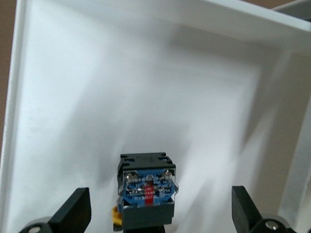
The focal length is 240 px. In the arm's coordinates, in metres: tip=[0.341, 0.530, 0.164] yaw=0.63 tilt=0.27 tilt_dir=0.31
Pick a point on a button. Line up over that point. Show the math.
Button: at (147, 193)
Spot straight below the gripper: (160, 190)
Error right in the picture ≈ -0.011 m
Error up in the picture ≈ 0.009 m
Picture right, in the arm's axes = (cos(yaw), sin(yaw)) = (cos(0.63), sin(0.63)) = (0.808, 0.589)
Picture up, in the arm's axes = (-sin(yaw), cos(yaw)) = (-0.589, 0.808)
Move = error right * picture right + error up * picture up = -0.011 * (0.808, 0.589) + 0.009 * (-0.589, 0.808) = (-0.014, 0.001) m
New position = tip + move = (0.341, 0.530) + (-0.014, 0.001) = (0.327, 0.531) m
Length of the move = sqrt((-0.014)^2 + 0.001^2) = 0.014 m
Lined up to begin with (within 0.02 m)? 0.014 < 0.02, so yes
